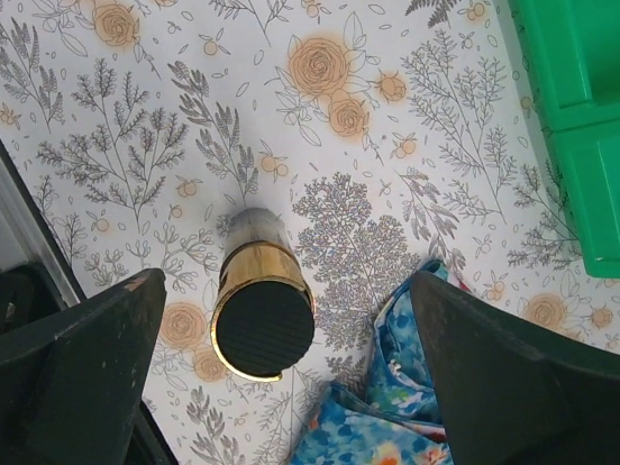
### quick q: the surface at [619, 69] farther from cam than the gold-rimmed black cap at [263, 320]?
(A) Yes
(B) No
A

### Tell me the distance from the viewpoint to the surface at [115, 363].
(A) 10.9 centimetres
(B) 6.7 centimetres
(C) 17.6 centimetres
A

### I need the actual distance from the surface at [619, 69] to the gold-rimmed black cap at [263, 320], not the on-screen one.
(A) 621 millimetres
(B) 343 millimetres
B

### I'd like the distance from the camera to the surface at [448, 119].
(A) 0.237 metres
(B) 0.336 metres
B

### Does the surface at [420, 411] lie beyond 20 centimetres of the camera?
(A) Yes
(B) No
A

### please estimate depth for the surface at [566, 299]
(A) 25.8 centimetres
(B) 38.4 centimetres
B

